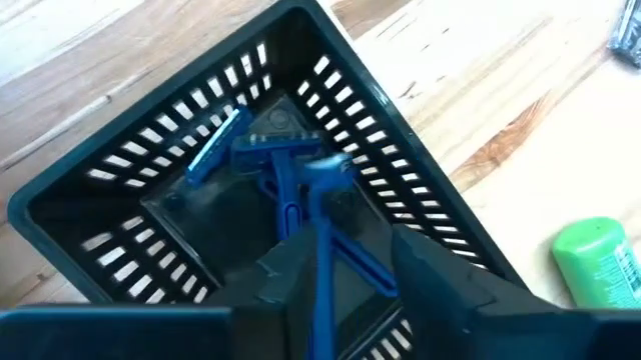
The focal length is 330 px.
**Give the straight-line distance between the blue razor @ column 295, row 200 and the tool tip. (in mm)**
32 millimetres from the fingertips.

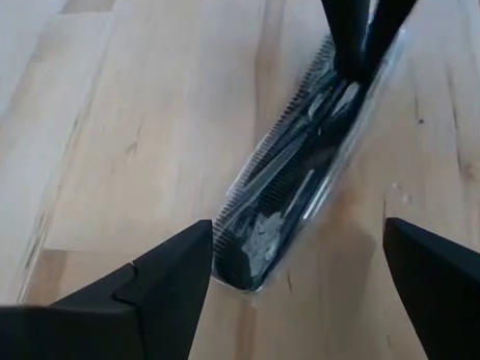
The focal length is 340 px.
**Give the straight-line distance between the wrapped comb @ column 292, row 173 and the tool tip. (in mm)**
23 millimetres from the fingertips.

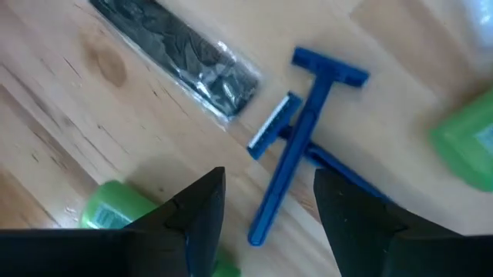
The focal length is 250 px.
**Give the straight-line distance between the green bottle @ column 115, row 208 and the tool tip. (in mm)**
89 millimetres from the fingertips.

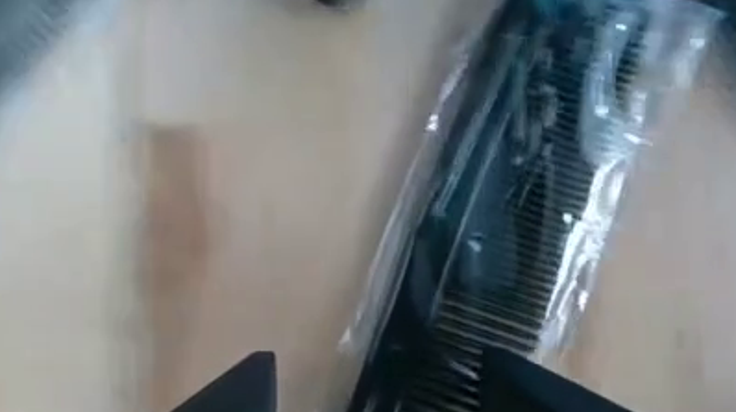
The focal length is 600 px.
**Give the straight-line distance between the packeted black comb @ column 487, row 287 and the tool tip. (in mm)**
23 millimetres from the fingertips.

